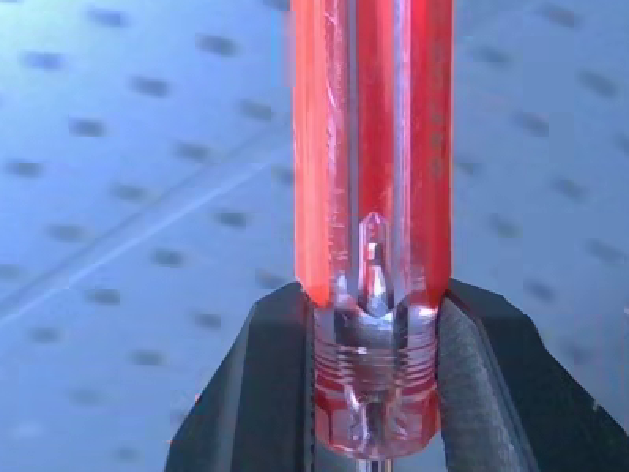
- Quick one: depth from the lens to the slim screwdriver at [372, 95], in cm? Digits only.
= 8.7
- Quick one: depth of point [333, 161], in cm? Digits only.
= 9.0
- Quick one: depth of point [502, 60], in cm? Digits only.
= 22.3
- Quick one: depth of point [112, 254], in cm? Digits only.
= 24.2
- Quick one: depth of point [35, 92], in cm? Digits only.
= 23.4
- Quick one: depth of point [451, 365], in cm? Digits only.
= 8.8
